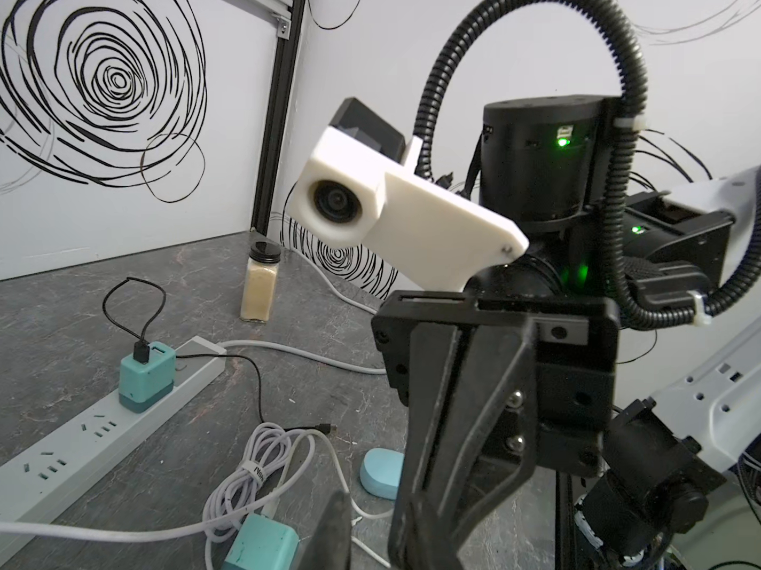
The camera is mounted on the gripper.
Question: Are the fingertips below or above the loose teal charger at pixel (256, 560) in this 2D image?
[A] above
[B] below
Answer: A

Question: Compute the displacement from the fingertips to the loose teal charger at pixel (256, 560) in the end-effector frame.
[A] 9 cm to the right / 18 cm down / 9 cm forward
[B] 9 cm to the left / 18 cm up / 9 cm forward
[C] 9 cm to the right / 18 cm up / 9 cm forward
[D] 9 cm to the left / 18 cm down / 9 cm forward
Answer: D

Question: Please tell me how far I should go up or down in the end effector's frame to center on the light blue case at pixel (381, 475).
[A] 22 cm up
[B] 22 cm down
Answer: B

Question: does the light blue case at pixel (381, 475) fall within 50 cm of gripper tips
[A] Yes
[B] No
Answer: A

